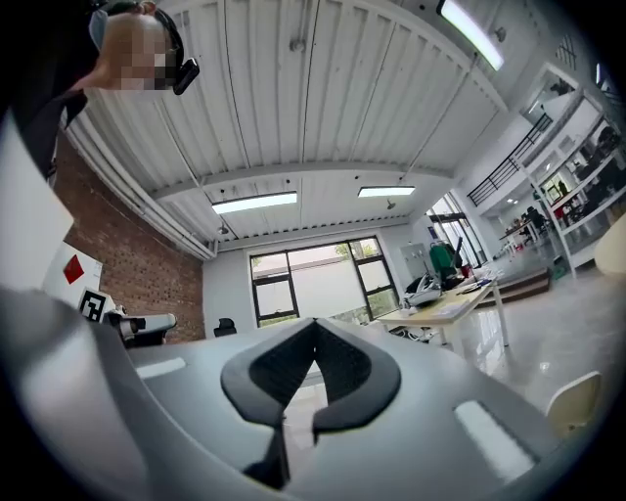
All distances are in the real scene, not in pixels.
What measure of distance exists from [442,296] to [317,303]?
8.328 ft

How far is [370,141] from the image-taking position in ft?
5.678

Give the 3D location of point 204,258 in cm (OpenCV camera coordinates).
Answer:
(-261.4, 28.2, 291.4)

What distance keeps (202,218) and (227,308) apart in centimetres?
193.3

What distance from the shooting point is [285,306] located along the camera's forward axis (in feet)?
10.417

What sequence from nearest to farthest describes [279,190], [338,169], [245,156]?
[245,156] < [338,169] < [279,190]

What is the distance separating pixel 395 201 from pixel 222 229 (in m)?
3.761

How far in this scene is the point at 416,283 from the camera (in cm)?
137.6

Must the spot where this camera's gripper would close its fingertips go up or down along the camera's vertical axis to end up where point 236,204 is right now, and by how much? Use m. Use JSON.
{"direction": "up", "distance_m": 0.623}

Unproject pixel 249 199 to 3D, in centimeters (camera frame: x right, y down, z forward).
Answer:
(-89.1, -62.5, 178.2)

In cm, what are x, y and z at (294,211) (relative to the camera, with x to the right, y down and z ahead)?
(-45.7, -69.6, 287.0)

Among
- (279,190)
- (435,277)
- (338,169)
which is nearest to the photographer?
(338,169)

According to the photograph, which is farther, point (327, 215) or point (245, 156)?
point (327, 215)

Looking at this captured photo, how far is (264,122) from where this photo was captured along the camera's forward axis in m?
1.258

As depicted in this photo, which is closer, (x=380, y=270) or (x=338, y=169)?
(x=338, y=169)

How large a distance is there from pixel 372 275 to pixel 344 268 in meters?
0.772

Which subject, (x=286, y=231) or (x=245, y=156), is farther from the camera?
(x=286, y=231)

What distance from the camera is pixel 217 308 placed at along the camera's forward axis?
8.916 ft

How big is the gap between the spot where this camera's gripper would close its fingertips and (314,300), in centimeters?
343.3

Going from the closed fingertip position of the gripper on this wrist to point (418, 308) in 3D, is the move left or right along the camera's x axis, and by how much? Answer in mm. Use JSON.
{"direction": "right", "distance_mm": 1057}

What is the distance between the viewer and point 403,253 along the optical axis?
3201mm

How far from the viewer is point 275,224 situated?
312.0 centimetres

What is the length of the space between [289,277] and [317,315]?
1114 millimetres

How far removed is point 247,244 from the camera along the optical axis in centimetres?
325.0

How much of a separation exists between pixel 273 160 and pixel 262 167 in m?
0.168

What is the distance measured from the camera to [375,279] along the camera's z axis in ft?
12.152

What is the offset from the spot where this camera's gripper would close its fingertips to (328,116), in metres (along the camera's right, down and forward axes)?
(0.124, -1.520, 1.236)
